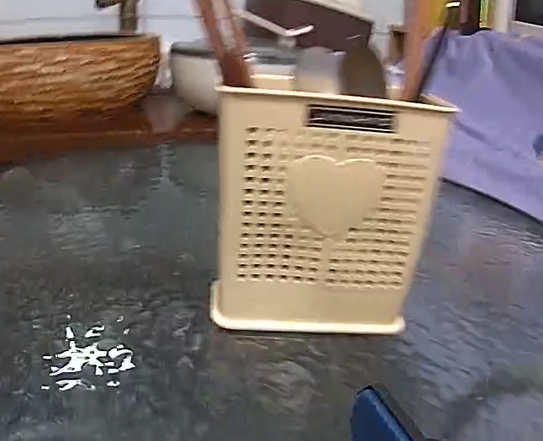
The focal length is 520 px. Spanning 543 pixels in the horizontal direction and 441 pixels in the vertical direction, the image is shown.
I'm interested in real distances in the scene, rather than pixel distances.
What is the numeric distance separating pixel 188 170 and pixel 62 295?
32.3 centimetres

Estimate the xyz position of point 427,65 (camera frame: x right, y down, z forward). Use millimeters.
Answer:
(112, -106, 338)

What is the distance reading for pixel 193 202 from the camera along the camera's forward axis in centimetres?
54.5

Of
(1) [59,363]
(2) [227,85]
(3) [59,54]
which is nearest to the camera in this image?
(1) [59,363]

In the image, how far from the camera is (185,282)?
15.36 inches

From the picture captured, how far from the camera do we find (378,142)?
11.44 inches

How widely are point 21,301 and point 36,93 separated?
537mm

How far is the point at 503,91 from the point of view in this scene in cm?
99.1

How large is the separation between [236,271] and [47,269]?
0.169 m

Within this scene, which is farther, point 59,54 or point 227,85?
point 59,54

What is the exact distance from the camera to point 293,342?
333mm

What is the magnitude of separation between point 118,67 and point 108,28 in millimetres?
414

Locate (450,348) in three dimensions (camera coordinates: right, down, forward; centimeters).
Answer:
(13.1, 8.7, 34.3)

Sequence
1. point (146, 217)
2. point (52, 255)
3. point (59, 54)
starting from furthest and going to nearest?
point (59, 54), point (146, 217), point (52, 255)

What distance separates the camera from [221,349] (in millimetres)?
317

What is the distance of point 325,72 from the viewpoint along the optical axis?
1.017ft

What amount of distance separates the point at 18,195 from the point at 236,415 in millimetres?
393

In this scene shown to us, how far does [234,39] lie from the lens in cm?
31.6

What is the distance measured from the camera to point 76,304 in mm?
342

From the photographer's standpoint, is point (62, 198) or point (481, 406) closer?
point (481, 406)

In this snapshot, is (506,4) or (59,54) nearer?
(59,54)

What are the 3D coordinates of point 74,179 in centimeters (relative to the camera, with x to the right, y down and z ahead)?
(-23.4, -5.1, 58.5)

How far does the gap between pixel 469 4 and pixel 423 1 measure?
0.932m
